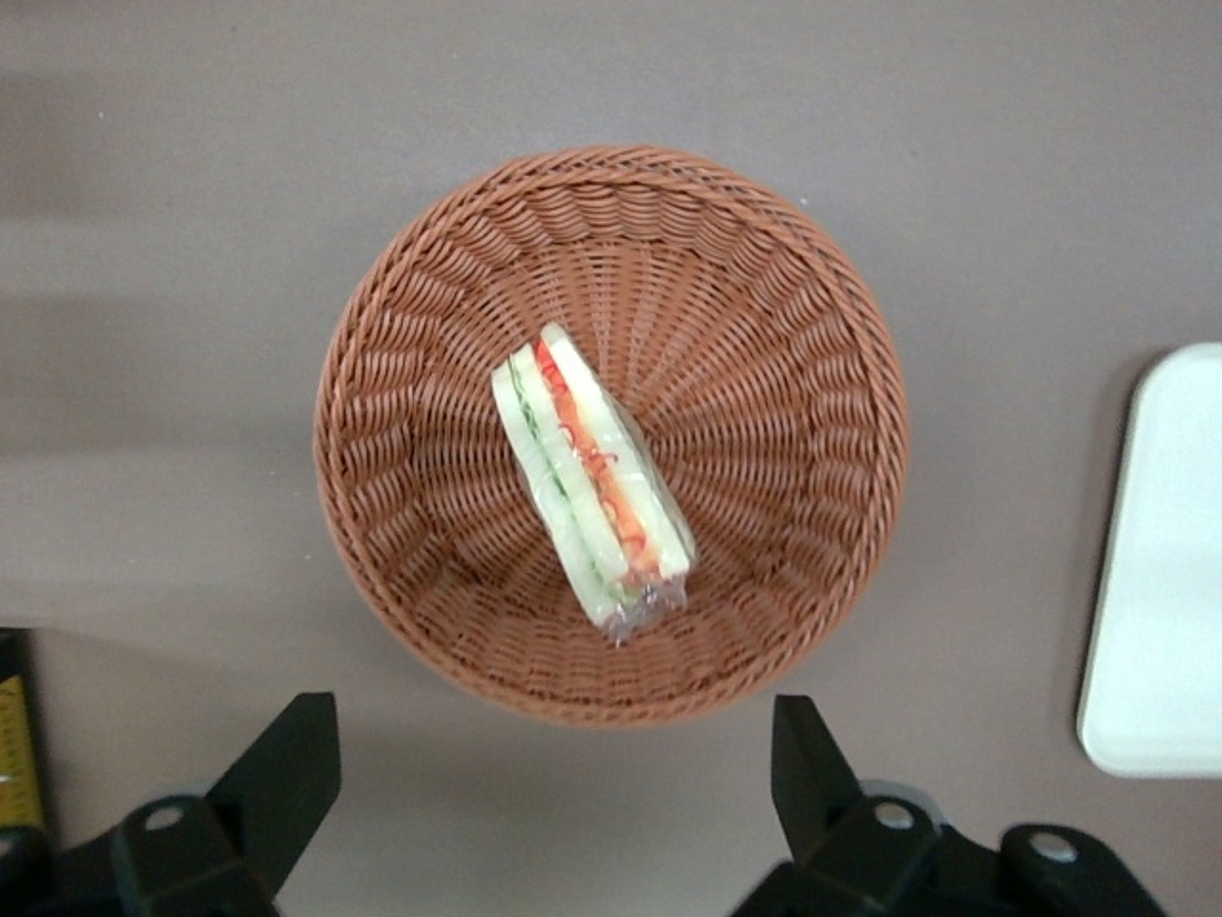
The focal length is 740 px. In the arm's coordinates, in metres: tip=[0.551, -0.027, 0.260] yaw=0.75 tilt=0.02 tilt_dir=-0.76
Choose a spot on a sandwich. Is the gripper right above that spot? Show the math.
Sandwich: at (594, 478)
Where the gripper would land: (584, 525)
Gap right in the picture ≈ 0.004 m
Gap up in the picture ≈ 0.016 m
Picture right, in the arm's axes = (cos(yaw), sin(yaw)) = (cos(0.75), sin(0.75)) = (0.732, 0.682)
Picture up, in the arm's axes = (-sin(yaw), cos(yaw)) = (-0.682, 0.732)
Move = gap right · picture right + gap up · picture up = 0.004 · (0.732, 0.682) + 0.016 · (-0.682, 0.732) = (-0.008, 0.014) m
New position = tip + move = (0.551, -0.027) + (-0.008, 0.014) = (0.543, -0.013) m
Length of the move = √((-0.008)² + 0.014²) = 0.016 m
Lined up (within 0.02 m)? 0.016 < 0.02, so yes
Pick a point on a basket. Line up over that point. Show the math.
Basket: at (401, 383)
Where the gripper would land: (584, 525)
Gap right in the picture ≈ -0.097 m
Gap up in the picture ≈ 0.054 m
Picture right, in the arm's axes = (cos(yaw), sin(yaw)) = (cos(0.75), sin(0.75)) = (0.732, 0.682)
Picture up, in the arm's axes = (-sin(yaw), cos(yaw)) = (-0.682, 0.732)
Move = gap right · picture right + gap up · picture up = -0.097 · (0.732, 0.682) + 0.054 · (-0.682, 0.732) = (-0.108, -0.027) m
New position = tip + move = (0.551, -0.027) + (-0.108, -0.027) = (0.443, -0.054) m
Length of the move = √((-0.108)² + (-0.027)²) = 0.111 m
Lined up already (within 0.02 m)? 0.111 ≥ 0.02, so no
